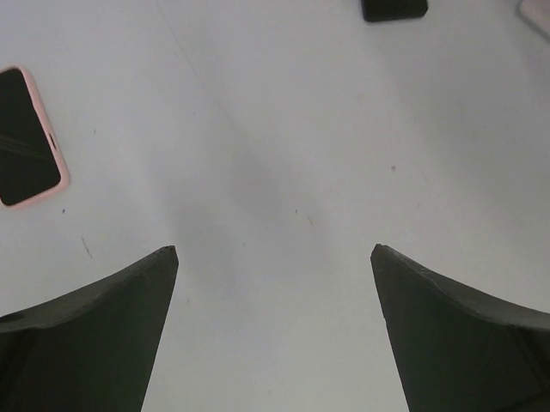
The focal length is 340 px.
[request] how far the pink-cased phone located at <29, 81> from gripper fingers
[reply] 38.4 centimeters
